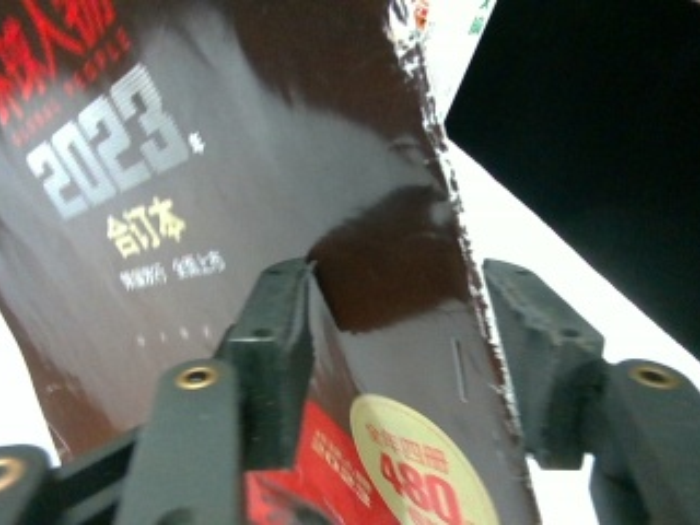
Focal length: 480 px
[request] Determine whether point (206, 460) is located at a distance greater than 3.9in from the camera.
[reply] No.
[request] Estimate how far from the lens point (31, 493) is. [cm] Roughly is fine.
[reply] Depth: 5cm.
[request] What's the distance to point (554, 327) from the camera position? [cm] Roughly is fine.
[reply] Somewhere near 7cm.
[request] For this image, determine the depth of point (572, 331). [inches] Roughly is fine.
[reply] I'd say 3in.
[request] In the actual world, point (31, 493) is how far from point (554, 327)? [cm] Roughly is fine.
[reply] 7cm
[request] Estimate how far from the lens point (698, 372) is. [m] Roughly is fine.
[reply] Depth: 0.39m.
